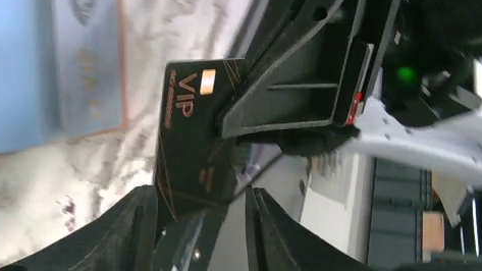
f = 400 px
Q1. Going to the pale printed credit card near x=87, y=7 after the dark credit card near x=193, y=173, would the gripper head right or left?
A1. Left

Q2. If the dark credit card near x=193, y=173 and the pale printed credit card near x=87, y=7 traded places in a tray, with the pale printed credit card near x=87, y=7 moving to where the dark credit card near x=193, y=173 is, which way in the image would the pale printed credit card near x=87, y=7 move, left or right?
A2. Right

